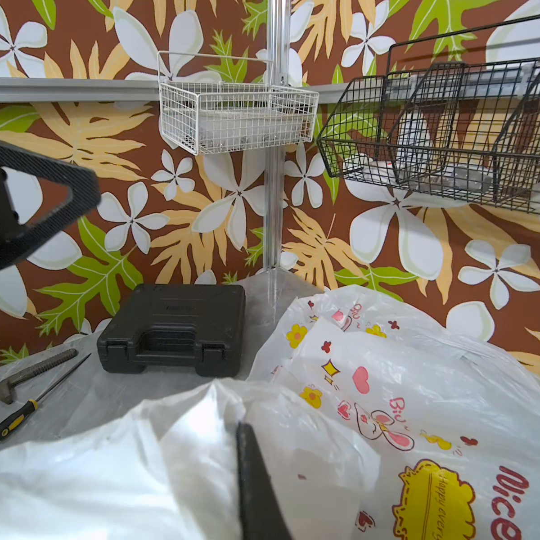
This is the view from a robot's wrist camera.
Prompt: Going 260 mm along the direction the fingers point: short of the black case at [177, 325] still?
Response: yes

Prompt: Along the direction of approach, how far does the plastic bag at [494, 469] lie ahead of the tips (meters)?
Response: 0.133 m

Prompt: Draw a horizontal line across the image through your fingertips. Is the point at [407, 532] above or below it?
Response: below

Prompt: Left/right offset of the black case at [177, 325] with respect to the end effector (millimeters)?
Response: left: 98 mm

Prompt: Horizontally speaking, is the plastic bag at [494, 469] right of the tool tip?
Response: yes

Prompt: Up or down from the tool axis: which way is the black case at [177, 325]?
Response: down

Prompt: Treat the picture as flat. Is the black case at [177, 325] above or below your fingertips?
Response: above

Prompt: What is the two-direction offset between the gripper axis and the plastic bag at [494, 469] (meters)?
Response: right: 0.268 m and down: 0.224 m

